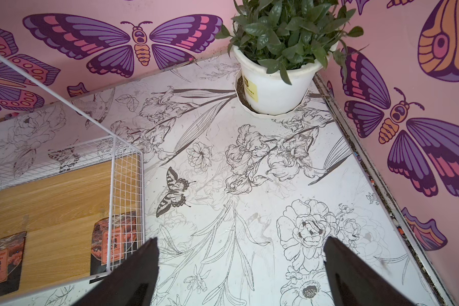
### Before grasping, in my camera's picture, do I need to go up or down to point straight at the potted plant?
up

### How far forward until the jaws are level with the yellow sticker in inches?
11

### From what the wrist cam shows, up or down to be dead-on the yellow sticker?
up

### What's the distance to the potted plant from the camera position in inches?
9

